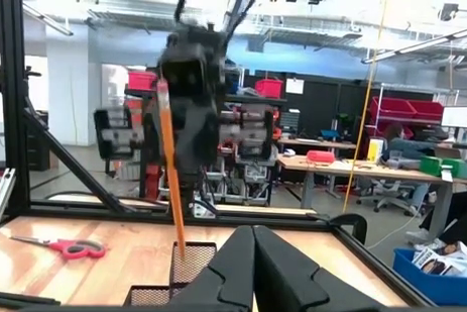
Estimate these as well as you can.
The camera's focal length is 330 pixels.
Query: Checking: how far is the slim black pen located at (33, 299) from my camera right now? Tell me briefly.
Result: Around 16.6 inches.
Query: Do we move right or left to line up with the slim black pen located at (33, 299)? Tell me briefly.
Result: Left, as far as I can tell.
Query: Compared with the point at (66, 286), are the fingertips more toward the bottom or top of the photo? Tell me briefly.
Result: The fingertips are nearer the top of the photo than the point at (66, 286).
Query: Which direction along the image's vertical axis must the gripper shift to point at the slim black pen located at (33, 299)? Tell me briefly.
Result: Down, toward the slim black pen located at (33, 299).
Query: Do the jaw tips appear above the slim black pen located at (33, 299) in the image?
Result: Yes.
